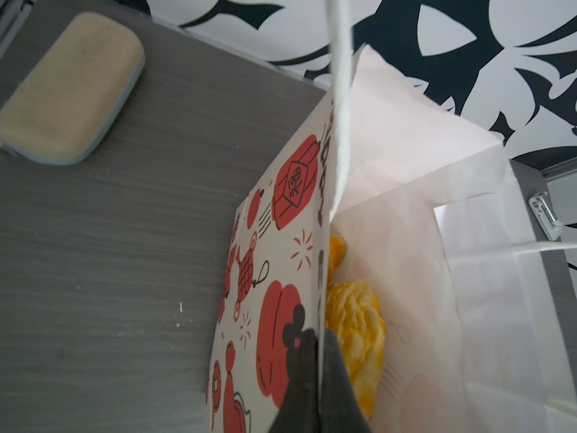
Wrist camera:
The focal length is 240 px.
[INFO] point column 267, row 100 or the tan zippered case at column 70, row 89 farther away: point column 267, row 100
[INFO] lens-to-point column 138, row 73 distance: 33 cm
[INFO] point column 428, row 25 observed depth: 35 cm
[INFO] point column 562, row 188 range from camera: 61 cm
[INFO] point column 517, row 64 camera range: 38 cm
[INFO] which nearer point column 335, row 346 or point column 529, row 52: point column 335, row 346
